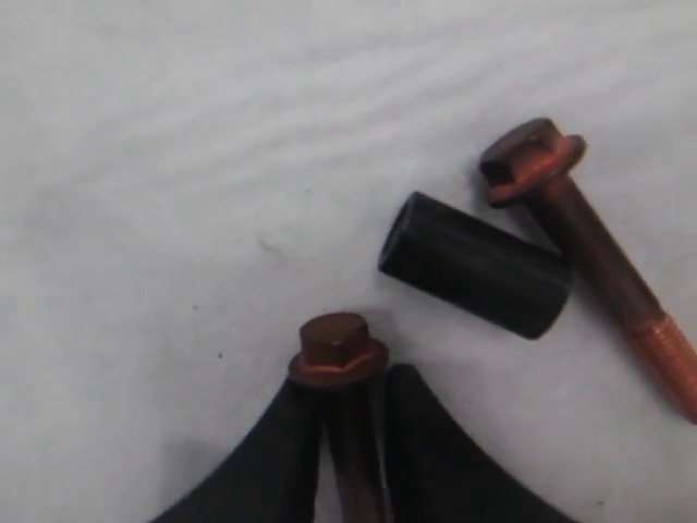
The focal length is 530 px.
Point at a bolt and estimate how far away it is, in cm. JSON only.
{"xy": [340, 356], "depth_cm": 9.9}
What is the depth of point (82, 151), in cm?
10.9
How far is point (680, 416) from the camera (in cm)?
11.6
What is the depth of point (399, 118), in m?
0.11
